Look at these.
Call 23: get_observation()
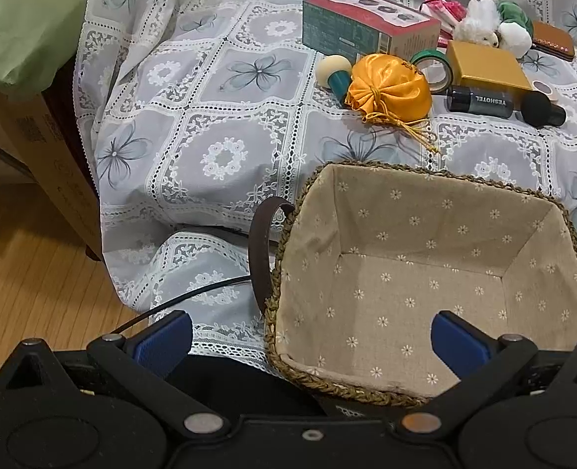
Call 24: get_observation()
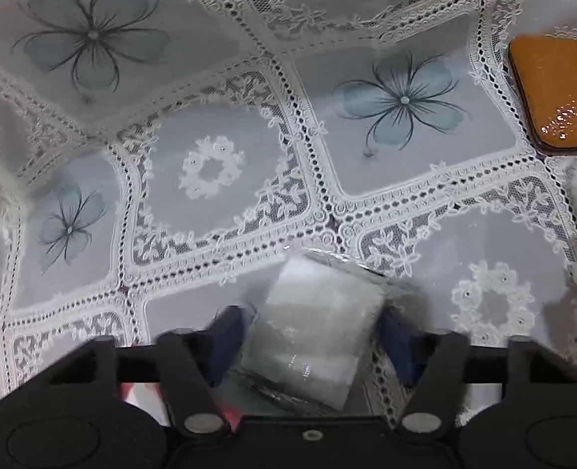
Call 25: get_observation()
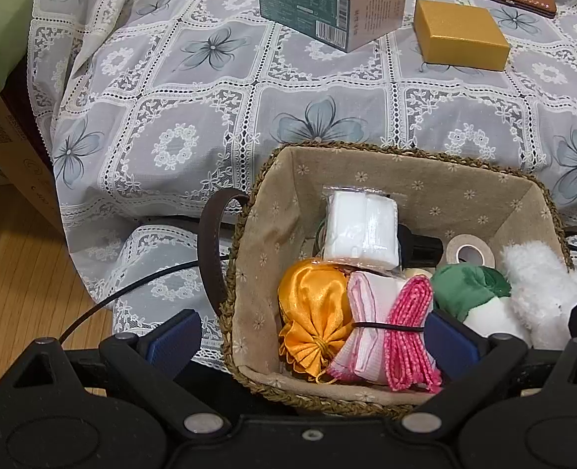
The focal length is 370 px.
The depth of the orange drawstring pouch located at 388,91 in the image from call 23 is 29.8 cm.
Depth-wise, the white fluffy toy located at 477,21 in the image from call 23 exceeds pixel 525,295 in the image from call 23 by 6.3 cm.
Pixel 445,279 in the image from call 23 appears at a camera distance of 33.0 cm.
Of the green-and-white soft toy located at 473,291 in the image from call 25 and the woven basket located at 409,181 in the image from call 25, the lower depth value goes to the green-and-white soft toy.
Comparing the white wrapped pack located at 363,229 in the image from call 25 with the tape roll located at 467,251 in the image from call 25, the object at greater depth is the tape roll.
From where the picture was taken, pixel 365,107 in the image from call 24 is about 21.1 cm away.
